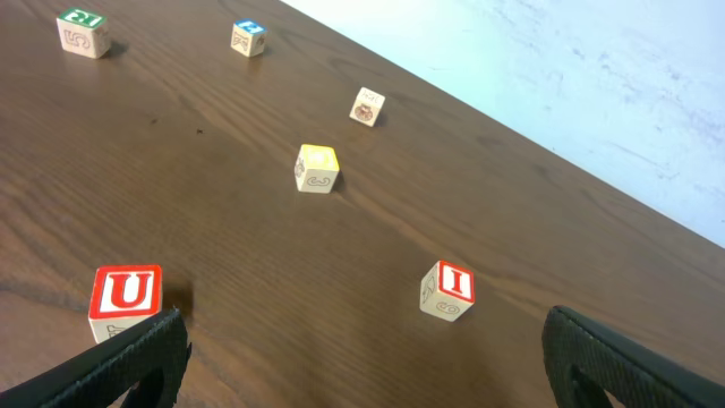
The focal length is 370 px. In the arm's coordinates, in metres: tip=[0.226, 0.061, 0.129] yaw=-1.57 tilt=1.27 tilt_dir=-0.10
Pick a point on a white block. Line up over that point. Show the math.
White block: at (82, 24)
Where the gripper would land: below the picture
Offset right in the picture ≈ -0.235 m
Offset up in the picture ≈ 0.302 m
Picture right, in the arm's axes = (cos(yaw), sin(yaw)) = (cos(-1.57), sin(-1.57)) = (0.001, -1.000)
Picture up, in the arm's axes = (-sin(yaw), cos(yaw)) = (1.000, 0.001)
Move = offset right · picture right + offset up · picture up = -0.235 · (0.001, -1.000) + 0.302 · (1.000, 0.001) = (0.302, 0.235) m
Target = tip + move = (0.226, 0.061) + (0.302, 0.235) = (0.528, 0.296) m
Distance to move = √(0.302² + 0.235²) = 0.383 m
Lined up to begin with (within 0.02 m)? 0.383 ≥ 0.02, so no
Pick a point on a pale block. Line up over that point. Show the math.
Pale block: at (368, 101)
Where the gripper would land: below the picture
Offset right in the picture ≈ 0.043 m
Offset up in the picture ≈ 0.342 m
Picture right, in the arm's axes = (cos(yaw), sin(yaw)) = (cos(-1.57), sin(-1.57)) = (0.001, -1.000)
Picture up, in the arm's axes = (-sin(yaw), cos(yaw)) = (1.000, 0.001)
Move = offset right · picture right + offset up · picture up = 0.043 · (0.001, -1.000) + 0.342 · (1.000, 0.001) = (0.342, -0.043) m
Target = tip + move = (0.226, 0.061) + (0.342, -0.043) = (0.568, 0.018) m
Distance to move = √(0.342² + (-0.043)²) = 0.345 m
Lined up to begin with (within 0.02 m)? 0.345 ≥ 0.02, so no
